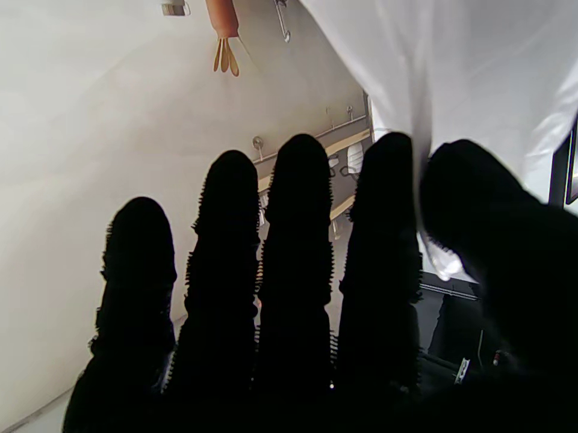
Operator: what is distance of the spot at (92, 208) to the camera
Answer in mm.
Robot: 556
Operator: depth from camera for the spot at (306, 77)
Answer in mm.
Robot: 863
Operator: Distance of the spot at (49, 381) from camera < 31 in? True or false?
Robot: True.
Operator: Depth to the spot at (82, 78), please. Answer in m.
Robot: 0.523
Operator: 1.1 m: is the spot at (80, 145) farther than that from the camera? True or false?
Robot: False.
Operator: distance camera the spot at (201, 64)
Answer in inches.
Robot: 26.1
